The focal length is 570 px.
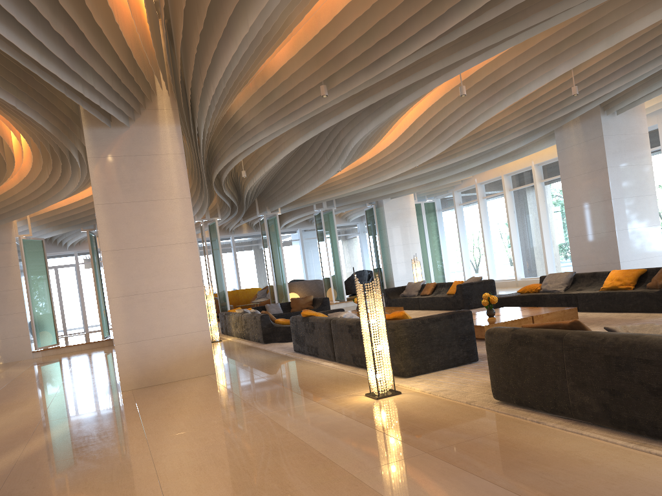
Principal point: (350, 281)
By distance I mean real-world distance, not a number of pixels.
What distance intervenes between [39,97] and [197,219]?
12047 mm

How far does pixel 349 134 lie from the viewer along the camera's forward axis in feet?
34.8

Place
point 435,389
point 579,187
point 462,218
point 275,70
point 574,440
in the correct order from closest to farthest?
point 574,440 → point 435,389 → point 275,70 → point 579,187 → point 462,218

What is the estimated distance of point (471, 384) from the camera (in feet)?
16.8

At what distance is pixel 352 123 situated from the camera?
10.1m

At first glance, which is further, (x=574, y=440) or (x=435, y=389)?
(x=435, y=389)

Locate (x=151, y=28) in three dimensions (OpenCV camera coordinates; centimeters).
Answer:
(-223, -284, 643)

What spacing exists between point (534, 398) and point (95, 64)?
5547 mm

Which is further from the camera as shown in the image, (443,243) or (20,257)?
(443,243)

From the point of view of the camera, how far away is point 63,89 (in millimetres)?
6197

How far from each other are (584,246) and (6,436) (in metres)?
10.6

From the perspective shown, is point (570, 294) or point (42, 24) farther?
point (570, 294)

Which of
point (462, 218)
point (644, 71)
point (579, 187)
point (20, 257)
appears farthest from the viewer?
point (462, 218)

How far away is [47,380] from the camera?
10067 millimetres

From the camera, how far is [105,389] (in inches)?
315

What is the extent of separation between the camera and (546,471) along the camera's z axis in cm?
294

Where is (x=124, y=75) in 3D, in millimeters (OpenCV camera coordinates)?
(-2718, -2473, 6881)

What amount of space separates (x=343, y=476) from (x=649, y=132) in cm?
1292

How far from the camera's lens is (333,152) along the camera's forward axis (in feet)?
38.8

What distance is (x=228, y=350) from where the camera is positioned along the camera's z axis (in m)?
10.9

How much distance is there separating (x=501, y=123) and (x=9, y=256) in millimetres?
13327

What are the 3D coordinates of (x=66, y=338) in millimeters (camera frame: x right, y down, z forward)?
(-10416, 2094, 21031)

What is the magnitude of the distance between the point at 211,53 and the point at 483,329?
463cm
